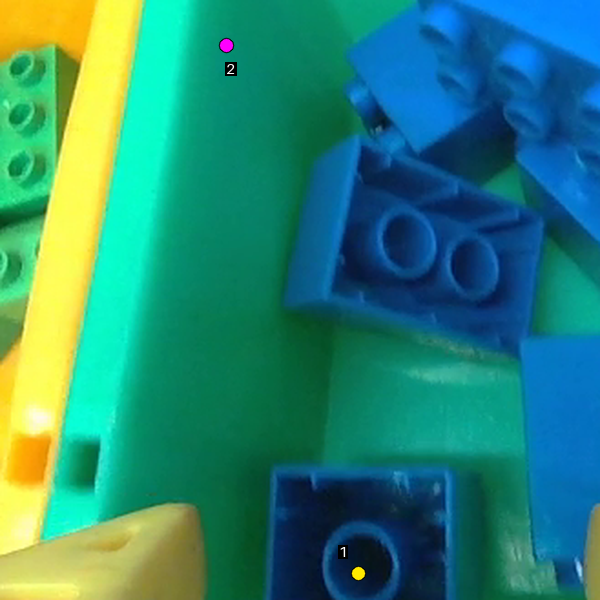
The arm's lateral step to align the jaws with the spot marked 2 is 2.8 cm left.
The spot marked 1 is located 3.3 cm from the end effector's fingertips.
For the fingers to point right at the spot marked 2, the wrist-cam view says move up.
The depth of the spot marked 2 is 12.2 cm.
